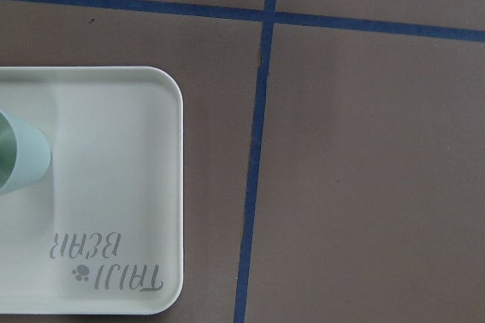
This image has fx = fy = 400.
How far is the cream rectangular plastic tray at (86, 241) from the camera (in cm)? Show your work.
Real size ~ 22.6 cm
Edge pixels: (60, 67), (60, 313)
Apparent size = 313 - 67 = 246 px
Distance = focal length * real size / apparent size = 400 * 22.6 / 246 = 36.7 cm
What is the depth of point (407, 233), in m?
0.369
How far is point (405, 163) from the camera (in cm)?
36.6
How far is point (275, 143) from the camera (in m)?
0.365
